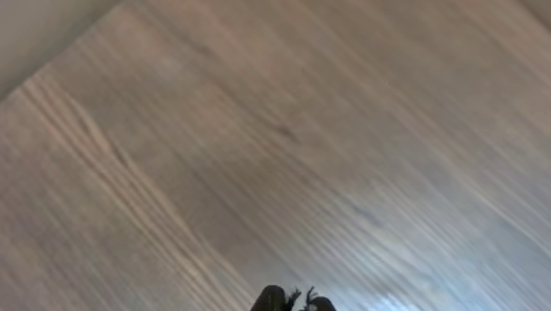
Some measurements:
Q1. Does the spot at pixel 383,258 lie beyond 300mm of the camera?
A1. Yes

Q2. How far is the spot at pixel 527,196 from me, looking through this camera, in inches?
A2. 15.2in

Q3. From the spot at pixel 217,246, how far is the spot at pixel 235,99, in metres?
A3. 0.135m

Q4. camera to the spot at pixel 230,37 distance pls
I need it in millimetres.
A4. 428mm

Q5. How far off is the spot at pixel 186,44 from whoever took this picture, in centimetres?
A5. 42.9cm

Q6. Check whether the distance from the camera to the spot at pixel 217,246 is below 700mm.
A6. Yes

